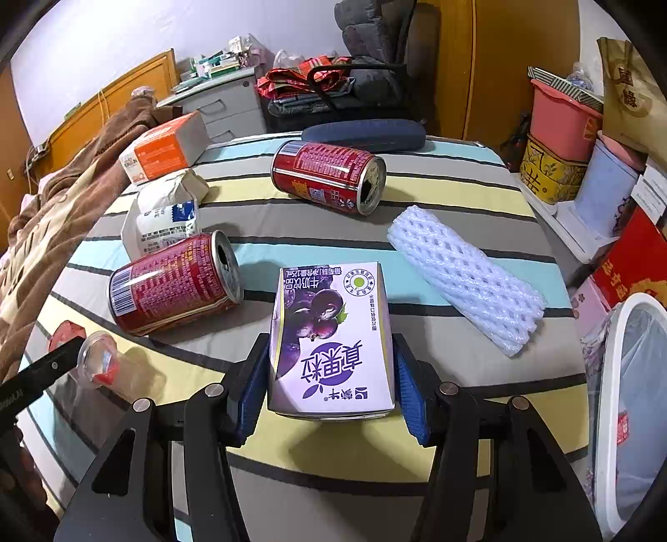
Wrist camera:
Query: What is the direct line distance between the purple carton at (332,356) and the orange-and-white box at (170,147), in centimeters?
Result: About 35.1 cm
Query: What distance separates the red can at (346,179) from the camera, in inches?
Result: About 6.6 in
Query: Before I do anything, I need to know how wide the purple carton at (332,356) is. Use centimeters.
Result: About 4.9 cm
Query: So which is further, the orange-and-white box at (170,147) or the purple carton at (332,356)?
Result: The orange-and-white box
